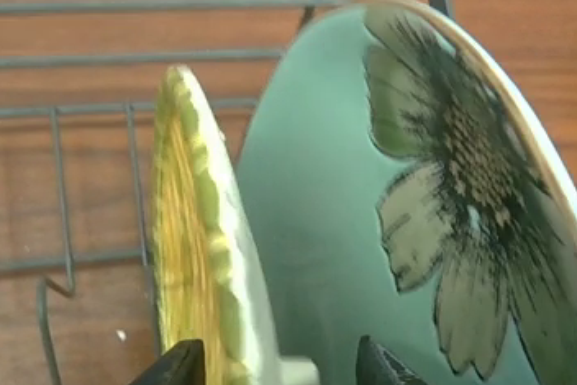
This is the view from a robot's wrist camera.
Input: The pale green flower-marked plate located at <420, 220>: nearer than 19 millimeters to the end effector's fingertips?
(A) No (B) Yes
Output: A
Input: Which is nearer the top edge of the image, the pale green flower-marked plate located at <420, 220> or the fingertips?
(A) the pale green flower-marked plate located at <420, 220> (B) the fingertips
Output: A
